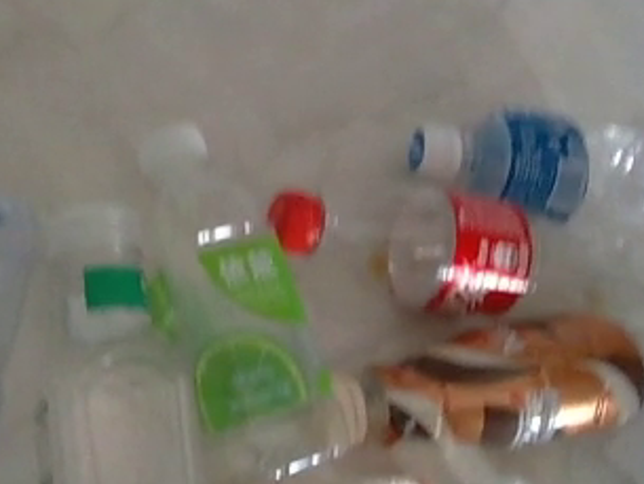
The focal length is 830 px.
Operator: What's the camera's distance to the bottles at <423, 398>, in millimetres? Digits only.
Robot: 390
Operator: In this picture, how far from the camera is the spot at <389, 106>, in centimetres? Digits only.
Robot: 50.1
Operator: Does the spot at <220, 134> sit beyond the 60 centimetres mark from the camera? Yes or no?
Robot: no
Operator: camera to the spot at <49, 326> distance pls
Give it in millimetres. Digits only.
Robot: 361
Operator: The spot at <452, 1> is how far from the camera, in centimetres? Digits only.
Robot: 56.5
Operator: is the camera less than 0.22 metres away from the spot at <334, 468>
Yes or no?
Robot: no
